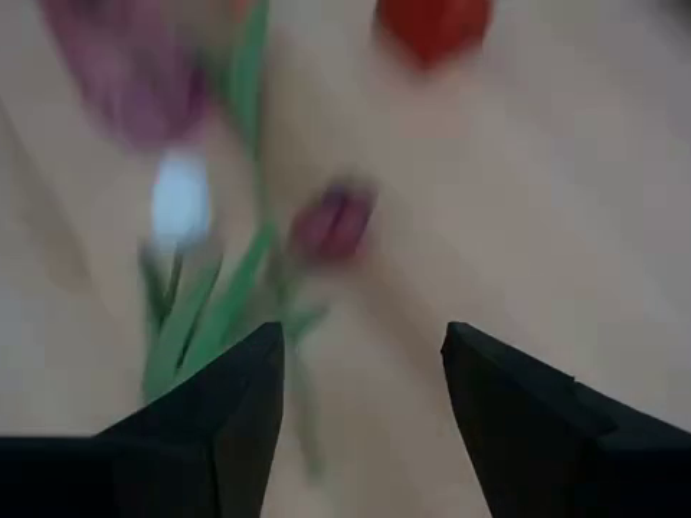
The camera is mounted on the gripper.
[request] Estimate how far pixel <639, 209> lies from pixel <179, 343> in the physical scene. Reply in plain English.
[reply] 25.8 cm or so.
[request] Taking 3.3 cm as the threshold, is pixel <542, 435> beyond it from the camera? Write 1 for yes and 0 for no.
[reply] 1
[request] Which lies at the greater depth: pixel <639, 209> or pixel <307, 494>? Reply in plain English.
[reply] That would be pixel <639, 209>.
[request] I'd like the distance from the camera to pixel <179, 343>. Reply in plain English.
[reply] Looks like 24.4 cm.
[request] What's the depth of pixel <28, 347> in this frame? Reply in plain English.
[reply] That's 24.5 cm.
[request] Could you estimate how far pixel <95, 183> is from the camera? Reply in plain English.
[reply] About 27.1 cm from the camera.
